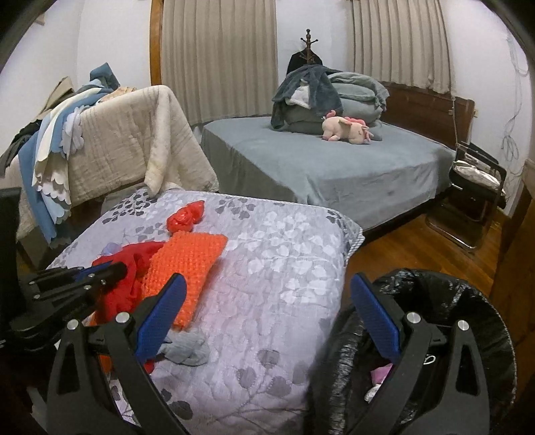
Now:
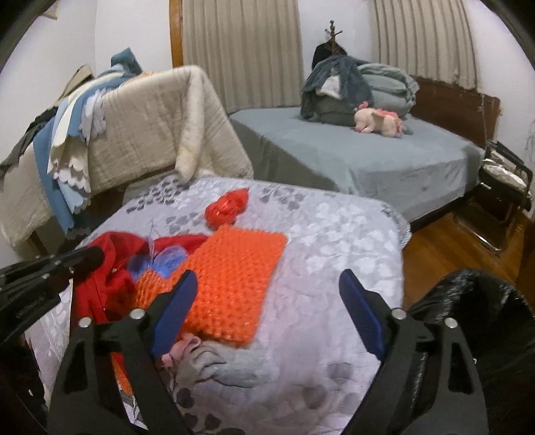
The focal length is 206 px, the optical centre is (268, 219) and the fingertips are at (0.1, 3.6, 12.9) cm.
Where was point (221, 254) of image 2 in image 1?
[171, 256]
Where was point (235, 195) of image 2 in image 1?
[193, 207]
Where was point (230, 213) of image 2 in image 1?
[187, 223]
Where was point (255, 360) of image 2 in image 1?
[194, 341]
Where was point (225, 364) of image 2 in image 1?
[171, 343]
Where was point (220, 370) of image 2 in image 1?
[167, 348]
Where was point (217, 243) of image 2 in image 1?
[170, 248]
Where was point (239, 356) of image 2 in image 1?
[181, 336]
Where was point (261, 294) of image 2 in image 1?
[196, 287]
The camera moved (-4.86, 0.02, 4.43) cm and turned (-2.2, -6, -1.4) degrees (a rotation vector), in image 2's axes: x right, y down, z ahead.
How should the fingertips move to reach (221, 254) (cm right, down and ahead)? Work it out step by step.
Same point in image 1: (171, 256)
Lens distortion: too large to triangulate
Estimated depth ≈ 20.0 cm
Right of the camera ≈ -4.7 cm
Down from the camera ≈ 3.5 cm
Offset = (right, down, depth) − fingertips = (-4.7, 3.5, 20.0) − (0.1, 3.6, 12.9) = (-4.8, -0.1, 7.1) cm
Between the fingers? no
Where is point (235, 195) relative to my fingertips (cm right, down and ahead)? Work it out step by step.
Same point in image 1: (193, 207)
Lens distortion: too large to triangulate
Estimated depth ≈ 33.3 cm
Right of the camera = (x − centre x) × depth ÷ focal length = (235 − 268) × 33.3 ÷ 206 = -5.3 cm
Down from the camera = (y − centre y) × depth ÷ focal length = (195 − 219) × 33.3 ÷ 206 = -3.9 cm
Offset = (right, down, depth) − fingertips = (-5.3, -3.9, 33.3) − (0.1, 3.6, 12.9) = (-5.4, -7.5, 20.4) cm
Between the fingers? no
